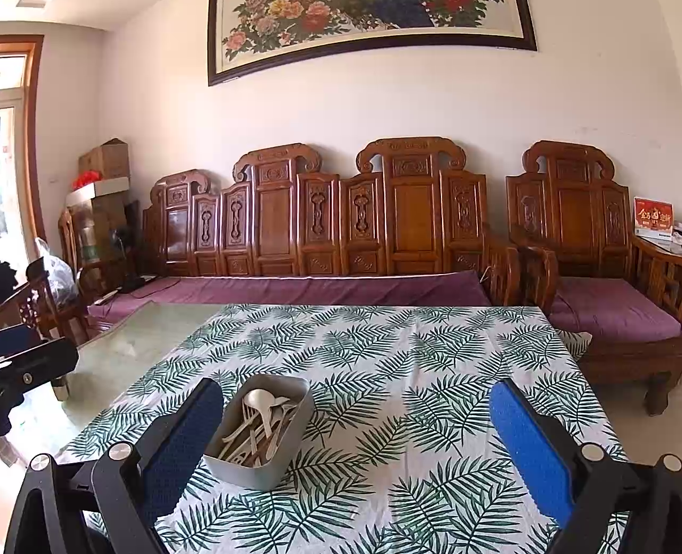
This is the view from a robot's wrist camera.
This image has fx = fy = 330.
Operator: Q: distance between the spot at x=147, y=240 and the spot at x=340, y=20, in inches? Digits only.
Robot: 71.2
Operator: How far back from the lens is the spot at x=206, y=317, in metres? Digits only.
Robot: 0.977
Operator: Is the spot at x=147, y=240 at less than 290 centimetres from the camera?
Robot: yes
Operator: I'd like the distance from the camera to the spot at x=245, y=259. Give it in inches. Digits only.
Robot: 69.1
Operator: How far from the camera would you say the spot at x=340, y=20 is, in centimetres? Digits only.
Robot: 133.8
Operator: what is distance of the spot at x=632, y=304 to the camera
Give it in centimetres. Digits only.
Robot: 90.6
